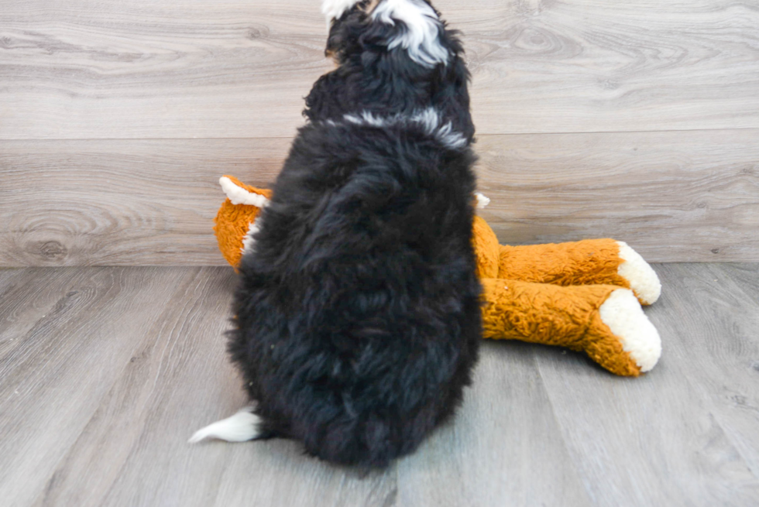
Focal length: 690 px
The scene depth at the orange plush fox toy at (x=527, y=287) is 58.0 cm.
The estimated depth of pixel (x=578, y=316) from the camera is 55.5 cm.
As the crow flies, the orange plush fox toy at (x=527, y=287) to pixel (x=367, y=351) is 19.6 cm.
From where the picture was taken, pixel (x=166, y=235) is about 76.3 cm away.
In the real scene, pixel (x=166, y=235) and pixel (x=127, y=135) are separated by 11.6 cm, point to point.
The scene depth at pixel (x=367, y=351) is 43.8 cm.
Pixel (x=127, y=135) sits 71.2 cm from the camera.
